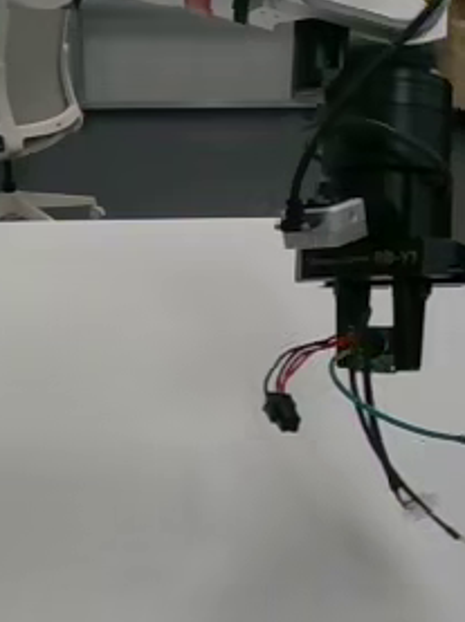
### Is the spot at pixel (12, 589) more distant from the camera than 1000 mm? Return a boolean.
false

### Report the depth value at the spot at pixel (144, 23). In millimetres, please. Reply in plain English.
Seen from the camera, the spot at pixel (144, 23) lies at a depth of 4843 mm.

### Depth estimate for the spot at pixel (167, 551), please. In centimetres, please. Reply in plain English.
Along the camera's viewing axis, the spot at pixel (167, 551) is 60.1 cm out.

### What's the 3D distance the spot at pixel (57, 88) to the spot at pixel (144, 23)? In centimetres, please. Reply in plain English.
The distance from the spot at pixel (57, 88) to the spot at pixel (144, 23) is 174.9 cm.

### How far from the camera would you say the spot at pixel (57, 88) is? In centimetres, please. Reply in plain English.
Seen from the camera, the spot at pixel (57, 88) lies at a depth of 327.6 cm.

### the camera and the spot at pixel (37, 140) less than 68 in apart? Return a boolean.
false

